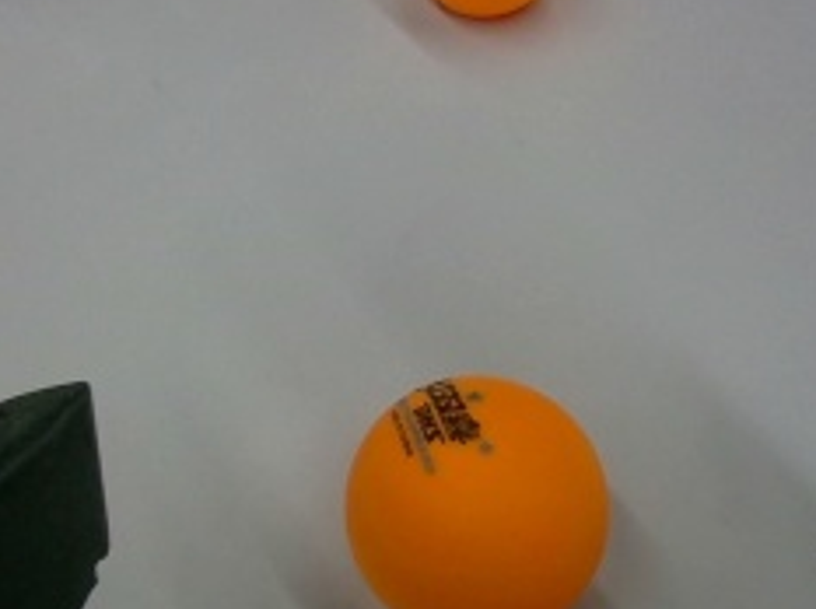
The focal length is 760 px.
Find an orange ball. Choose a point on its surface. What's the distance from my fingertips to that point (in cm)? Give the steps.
Where the fingertips would meet: pixel (461, 407), depth ≈ 11.2 cm
Orange ball: pixel (478, 488), depth ≈ 9.8 cm
Forward = object depth − fingertip depth = 9.8 − 11.2 = -1.4 cm
Right of the fingertips ≈ 0.1 cm
Down from the fingertips ≈ 1.0 cm
Total distance = √(forward² + right² + down²) = √((-1.4)² + 0.1² + 1.0²) = 1.7 cm
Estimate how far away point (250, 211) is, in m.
0.17
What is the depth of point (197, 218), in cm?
16.9
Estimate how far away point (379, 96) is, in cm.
19.0
